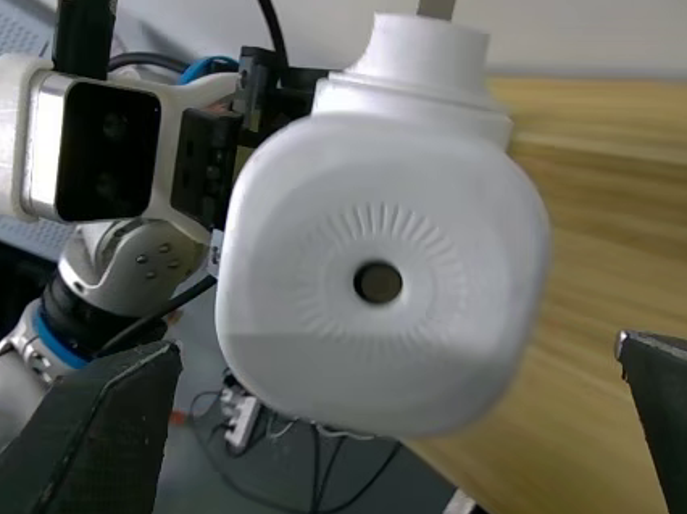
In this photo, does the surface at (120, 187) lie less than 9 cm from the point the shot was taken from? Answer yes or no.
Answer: No.
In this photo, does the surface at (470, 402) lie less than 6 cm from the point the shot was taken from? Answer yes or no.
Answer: No.
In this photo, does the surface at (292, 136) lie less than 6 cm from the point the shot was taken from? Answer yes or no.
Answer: No.
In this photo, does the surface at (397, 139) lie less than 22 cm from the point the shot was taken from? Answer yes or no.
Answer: Yes.
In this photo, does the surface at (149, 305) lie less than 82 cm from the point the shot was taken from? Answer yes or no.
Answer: Yes.
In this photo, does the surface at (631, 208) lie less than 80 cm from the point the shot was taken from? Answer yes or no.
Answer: Yes.
